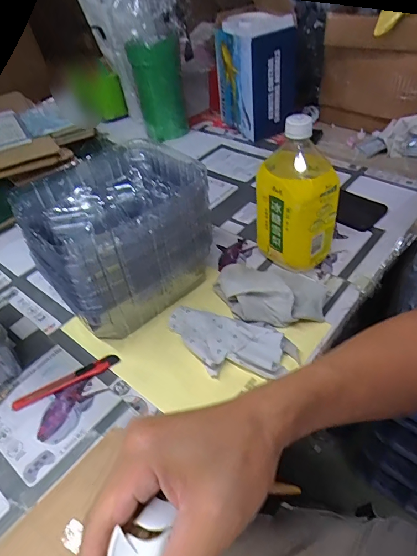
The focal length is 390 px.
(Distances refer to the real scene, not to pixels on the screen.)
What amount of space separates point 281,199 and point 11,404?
0.399 meters

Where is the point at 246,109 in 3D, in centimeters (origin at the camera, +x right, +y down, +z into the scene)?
(8.3, -36.3, 83.4)

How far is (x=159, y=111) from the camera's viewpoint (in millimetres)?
885

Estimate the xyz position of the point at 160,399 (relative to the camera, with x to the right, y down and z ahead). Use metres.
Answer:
(-0.054, 0.135, 0.429)

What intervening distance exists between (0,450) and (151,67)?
0.754 meters

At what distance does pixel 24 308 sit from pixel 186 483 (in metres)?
0.433

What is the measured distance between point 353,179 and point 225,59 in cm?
37.7

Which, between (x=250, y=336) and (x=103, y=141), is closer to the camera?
(x=250, y=336)

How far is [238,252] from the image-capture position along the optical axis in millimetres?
600

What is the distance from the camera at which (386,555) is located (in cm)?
42.7

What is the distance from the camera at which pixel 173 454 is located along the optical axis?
21.6cm

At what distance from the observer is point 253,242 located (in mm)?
611

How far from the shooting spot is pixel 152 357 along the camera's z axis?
467mm

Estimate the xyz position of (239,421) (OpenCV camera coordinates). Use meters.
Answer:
(0.019, 0.089, 0.239)

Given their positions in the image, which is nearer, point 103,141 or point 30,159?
point 30,159

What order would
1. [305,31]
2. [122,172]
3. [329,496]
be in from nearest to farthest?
[122,172]
[305,31]
[329,496]

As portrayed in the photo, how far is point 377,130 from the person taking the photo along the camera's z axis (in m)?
0.799

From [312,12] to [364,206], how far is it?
22.24 inches

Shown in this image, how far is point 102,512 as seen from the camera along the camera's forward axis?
21.0 cm

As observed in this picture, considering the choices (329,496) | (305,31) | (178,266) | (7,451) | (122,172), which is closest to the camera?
(7,451)

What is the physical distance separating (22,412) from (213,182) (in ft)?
1.684

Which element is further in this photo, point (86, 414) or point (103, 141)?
point (103, 141)

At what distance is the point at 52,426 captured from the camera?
1.374 ft
